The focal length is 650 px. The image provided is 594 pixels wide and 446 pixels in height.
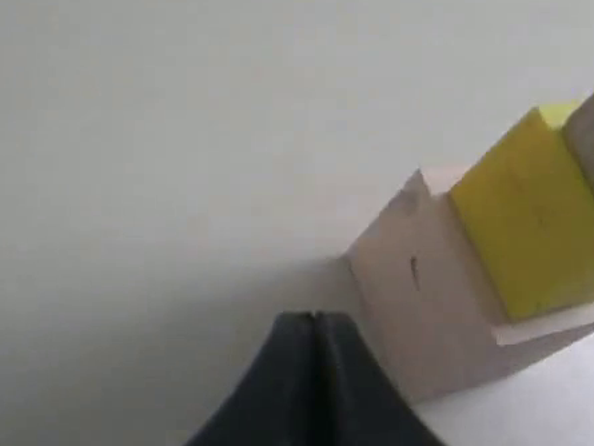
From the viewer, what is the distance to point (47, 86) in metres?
0.334

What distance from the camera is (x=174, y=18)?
1.273 ft

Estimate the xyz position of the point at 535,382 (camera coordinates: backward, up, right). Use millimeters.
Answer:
(-354, -85, 127)

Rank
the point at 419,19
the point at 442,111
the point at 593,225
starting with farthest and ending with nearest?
the point at 419,19 > the point at 442,111 > the point at 593,225

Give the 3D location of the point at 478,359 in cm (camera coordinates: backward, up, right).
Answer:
(-27.2, -5.6, 7.4)

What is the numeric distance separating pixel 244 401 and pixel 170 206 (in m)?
0.249

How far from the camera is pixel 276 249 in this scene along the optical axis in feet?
1.104

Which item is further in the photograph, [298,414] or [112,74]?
[112,74]

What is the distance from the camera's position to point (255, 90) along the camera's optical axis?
38.4 cm

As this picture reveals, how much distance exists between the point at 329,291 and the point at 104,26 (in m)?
0.193

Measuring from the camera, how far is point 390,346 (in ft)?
1.073

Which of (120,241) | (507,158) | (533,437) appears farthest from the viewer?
(533,437)

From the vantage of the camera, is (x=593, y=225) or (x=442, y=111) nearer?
(x=593, y=225)

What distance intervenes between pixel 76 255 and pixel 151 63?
12.5 centimetres

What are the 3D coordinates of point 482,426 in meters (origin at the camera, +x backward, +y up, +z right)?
(-0.329, -0.100, 0.091)

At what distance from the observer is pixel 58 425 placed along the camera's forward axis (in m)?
0.263

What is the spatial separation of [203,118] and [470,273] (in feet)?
0.562

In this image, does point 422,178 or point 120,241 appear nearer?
point 422,178

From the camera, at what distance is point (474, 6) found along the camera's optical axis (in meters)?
0.515

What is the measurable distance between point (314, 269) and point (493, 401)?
113mm

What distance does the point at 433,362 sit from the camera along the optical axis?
0.299 m

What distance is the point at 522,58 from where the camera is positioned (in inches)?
19.81

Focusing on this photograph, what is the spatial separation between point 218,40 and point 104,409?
0.222 metres
